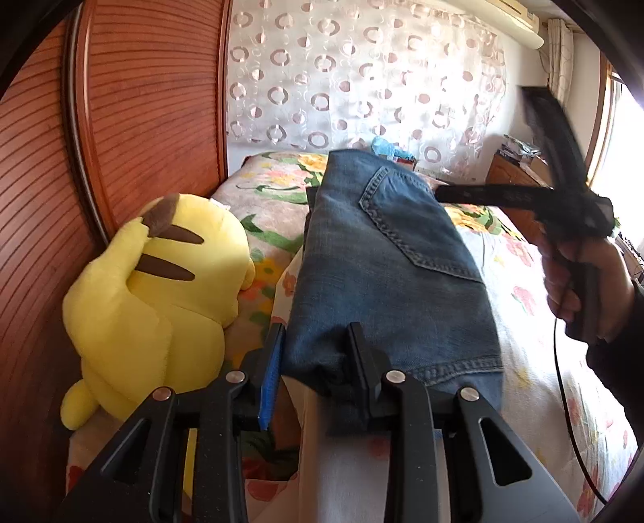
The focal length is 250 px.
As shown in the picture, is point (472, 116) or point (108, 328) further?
point (472, 116)

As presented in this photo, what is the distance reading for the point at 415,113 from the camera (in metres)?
1.54

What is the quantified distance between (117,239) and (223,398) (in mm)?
307

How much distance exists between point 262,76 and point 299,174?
113.6 centimetres

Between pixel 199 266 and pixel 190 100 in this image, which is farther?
pixel 190 100

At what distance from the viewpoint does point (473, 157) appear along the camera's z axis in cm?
166.6

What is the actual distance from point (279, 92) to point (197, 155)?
118.3 centimetres

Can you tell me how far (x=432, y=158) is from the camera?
5.721ft

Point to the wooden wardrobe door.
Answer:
[121,121]

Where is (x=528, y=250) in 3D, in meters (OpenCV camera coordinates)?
(0.359, -0.034, 0.308)

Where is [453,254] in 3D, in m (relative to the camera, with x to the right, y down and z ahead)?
(0.104, -0.012, 0.168)

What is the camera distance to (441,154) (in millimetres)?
1709

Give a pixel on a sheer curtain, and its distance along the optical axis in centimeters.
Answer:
(362, 81), 141.1 centimeters

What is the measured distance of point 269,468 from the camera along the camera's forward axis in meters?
0.27

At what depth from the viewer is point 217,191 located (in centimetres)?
79.4

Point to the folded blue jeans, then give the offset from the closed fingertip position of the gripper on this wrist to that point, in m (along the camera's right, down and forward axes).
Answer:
(387, 262), offset (0.044, -0.040, 0.019)

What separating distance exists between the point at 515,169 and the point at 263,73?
2101mm

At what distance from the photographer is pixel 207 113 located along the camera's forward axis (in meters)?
0.73

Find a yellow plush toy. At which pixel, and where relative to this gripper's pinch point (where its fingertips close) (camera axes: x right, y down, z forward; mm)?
(161, 298), offset (-199, 1, 145)

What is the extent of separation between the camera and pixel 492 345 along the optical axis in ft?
0.39

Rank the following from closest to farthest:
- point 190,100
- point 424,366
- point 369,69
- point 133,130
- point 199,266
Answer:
point 424,366 → point 199,266 → point 133,130 → point 190,100 → point 369,69
